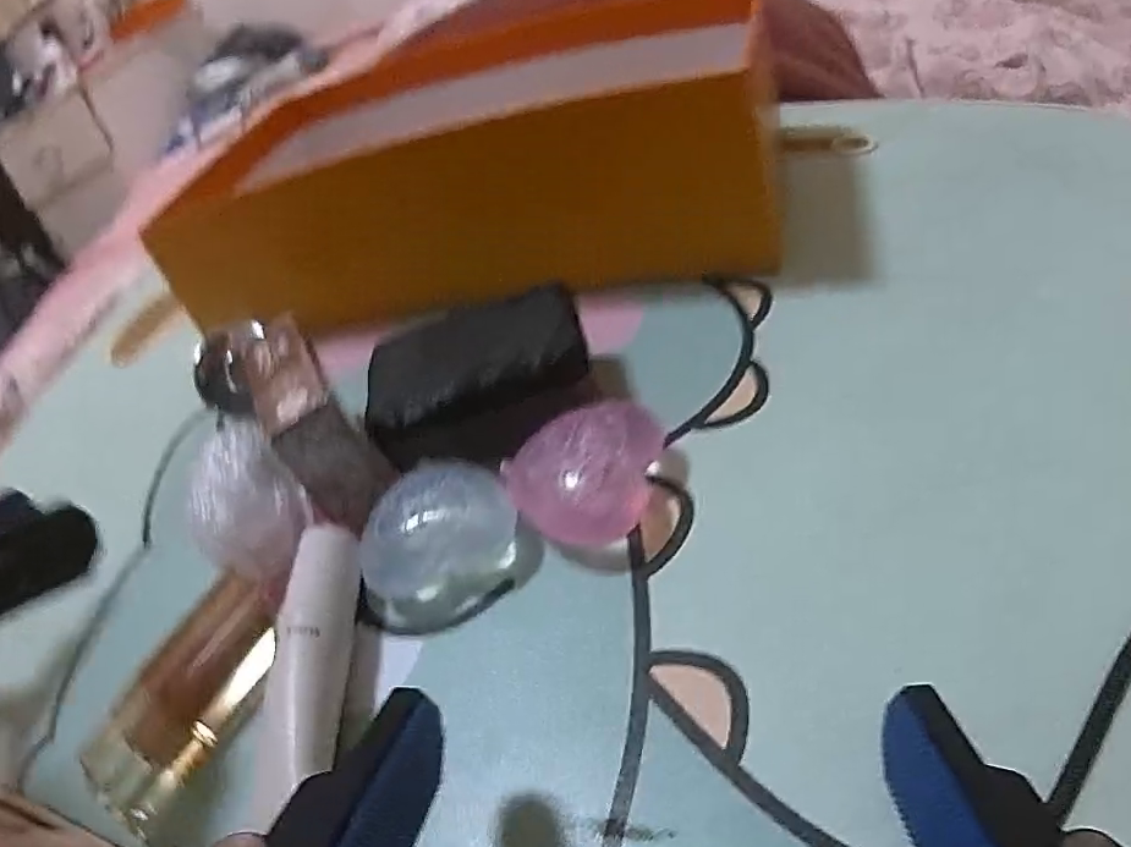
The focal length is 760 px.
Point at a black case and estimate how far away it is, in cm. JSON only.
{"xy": [481, 379], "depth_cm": 17.5}
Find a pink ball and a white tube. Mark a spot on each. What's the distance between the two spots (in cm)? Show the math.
Pink ball: pixel (591, 477), depth ≈ 16.5 cm
White tube: pixel (316, 648), depth ≈ 14.5 cm
Offset across the image ≈ 6.8 cm
Depth offset = 16.5 − 14.5 = 2.0 cm
Distance = √(offset across the image² + depth offset²) = √(6.8² + 2.0²) = 7.1 cm
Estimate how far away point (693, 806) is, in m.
0.125
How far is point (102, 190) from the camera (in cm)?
113.9
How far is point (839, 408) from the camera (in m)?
0.181
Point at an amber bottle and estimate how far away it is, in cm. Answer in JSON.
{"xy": [187, 721], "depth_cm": 14.6}
